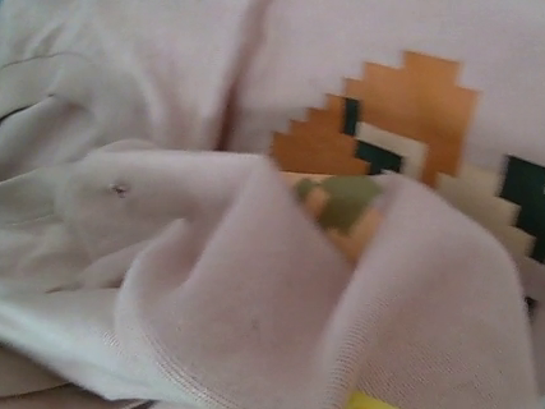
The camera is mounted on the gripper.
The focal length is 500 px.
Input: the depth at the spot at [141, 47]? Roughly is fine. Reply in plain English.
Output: Maybe 22 cm.
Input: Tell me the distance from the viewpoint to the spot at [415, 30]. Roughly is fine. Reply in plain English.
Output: The camera is 15 cm from the spot at [415, 30].
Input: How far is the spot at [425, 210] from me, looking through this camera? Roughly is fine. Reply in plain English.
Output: The camera is 12 cm from the spot at [425, 210].
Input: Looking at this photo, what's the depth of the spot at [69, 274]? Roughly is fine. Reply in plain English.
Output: The depth is 25 cm.
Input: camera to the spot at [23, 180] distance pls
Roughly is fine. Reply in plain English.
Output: 25 cm, roughly.
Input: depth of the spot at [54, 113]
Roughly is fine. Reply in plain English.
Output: It's roughly 27 cm from the lens.
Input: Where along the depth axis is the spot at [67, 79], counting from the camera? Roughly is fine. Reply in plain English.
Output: About 26 cm from the camera.
